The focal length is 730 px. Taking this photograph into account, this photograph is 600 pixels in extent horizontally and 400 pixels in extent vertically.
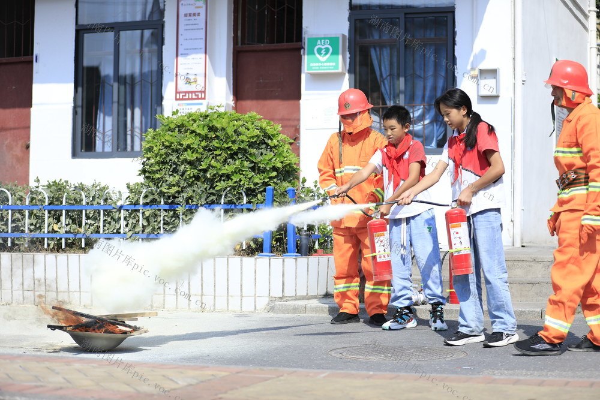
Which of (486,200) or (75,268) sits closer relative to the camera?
(486,200)

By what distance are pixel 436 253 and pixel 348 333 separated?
1.11 metres

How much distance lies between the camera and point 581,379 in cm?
473

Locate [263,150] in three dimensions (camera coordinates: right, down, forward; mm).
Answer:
(-439, -592, 8742)

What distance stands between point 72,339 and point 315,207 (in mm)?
3075

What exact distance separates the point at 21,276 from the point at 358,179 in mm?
4593

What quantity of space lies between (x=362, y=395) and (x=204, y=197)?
4795mm

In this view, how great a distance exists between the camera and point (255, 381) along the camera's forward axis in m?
4.62

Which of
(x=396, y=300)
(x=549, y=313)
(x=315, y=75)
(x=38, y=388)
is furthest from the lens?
(x=315, y=75)

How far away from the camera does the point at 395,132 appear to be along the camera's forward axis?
6992 mm

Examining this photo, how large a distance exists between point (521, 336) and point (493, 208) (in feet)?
4.09

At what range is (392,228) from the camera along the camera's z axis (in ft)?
23.2

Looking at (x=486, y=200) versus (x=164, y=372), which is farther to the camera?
(x=486, y=200)

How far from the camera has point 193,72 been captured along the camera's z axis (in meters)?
11.4

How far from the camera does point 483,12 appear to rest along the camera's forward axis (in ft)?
34.0

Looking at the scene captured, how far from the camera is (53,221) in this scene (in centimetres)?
933

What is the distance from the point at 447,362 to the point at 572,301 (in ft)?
3.48

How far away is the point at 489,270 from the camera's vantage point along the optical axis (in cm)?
599

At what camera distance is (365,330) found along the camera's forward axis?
22.8ft

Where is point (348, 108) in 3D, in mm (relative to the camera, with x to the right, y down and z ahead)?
(475, -896, 7219)

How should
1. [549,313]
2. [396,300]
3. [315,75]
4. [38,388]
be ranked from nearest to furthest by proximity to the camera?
1. [38,388]
2. [549,313]
3. [396,300]
4. [315,75]

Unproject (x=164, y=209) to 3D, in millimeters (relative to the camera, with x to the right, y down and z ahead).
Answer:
(-1626, 115, 8828)

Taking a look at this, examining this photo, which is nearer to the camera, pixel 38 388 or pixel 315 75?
pixel 38 388
